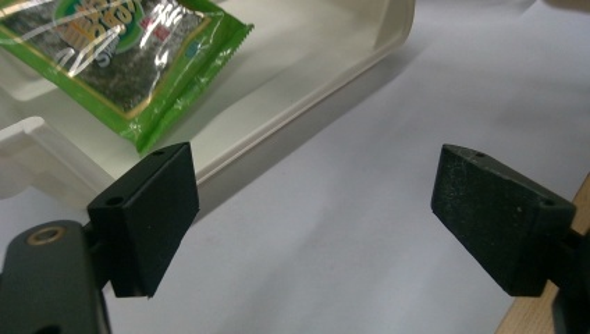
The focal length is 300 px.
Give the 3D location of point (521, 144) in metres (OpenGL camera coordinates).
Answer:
(0.152, 0.016, -0.201)

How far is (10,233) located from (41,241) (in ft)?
0.485

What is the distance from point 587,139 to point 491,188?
0.193 metres

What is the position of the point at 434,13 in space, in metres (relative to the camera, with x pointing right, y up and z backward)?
(0.138, 0.152, -0.296)

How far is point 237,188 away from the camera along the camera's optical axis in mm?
182

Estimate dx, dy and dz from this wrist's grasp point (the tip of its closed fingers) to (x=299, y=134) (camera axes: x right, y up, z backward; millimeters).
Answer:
(-2, 18, -100)

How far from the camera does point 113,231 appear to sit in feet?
0.226

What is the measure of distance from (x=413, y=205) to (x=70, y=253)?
0.531ft

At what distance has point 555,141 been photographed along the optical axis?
202 mm

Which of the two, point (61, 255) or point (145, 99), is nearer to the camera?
point (61, 255)

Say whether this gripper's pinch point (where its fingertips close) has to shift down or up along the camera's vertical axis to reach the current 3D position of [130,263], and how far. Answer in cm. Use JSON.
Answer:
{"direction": "down", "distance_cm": 2.7}

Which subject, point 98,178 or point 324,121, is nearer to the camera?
point 98,178

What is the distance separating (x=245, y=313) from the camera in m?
0.142

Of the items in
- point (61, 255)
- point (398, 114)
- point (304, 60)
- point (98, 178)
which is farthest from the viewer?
point (304, 60)

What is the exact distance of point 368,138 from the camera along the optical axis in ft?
0.672

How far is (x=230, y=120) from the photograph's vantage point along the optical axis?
0.705ft

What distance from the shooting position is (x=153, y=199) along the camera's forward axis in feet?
0.254

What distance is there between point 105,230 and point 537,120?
0.867 ft

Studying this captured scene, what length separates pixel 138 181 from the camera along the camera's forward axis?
0.252ft

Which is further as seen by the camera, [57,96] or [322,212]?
[57,96]

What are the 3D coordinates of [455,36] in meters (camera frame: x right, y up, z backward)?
(0.146, 0.119, -0.273)

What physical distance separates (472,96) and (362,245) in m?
0.153

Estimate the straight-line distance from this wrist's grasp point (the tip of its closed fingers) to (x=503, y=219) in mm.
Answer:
60

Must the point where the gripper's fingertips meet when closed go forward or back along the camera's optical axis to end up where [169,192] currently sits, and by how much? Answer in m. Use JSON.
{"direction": "back", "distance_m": 0.022}

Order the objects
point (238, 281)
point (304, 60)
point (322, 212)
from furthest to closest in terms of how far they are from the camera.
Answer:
point (304, 60)
point (322, 212)
point (238, 281)

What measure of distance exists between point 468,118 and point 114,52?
9.60 inches

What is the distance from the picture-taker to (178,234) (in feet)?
0.296
